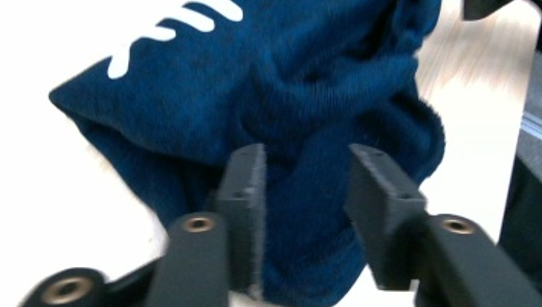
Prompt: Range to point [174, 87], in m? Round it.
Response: 0.18

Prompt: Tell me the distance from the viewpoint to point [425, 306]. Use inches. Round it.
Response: 3

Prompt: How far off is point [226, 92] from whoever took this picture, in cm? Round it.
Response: 18

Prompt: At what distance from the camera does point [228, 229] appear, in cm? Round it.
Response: 7

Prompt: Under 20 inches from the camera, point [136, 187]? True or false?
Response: true

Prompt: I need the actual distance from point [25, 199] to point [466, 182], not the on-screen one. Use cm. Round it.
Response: 27

